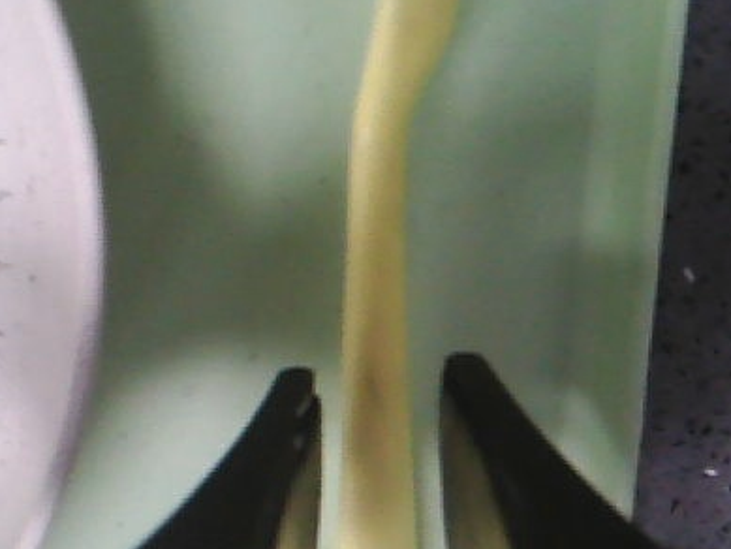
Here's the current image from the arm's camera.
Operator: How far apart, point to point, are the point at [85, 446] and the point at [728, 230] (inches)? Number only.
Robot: 4.5
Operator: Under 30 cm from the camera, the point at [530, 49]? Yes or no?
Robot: Yes.
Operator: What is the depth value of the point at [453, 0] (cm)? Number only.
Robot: 14.2
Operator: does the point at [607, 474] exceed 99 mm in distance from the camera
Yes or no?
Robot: Yes.
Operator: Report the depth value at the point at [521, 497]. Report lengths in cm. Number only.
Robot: 8.6
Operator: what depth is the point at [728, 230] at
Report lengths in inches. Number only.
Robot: 6.2
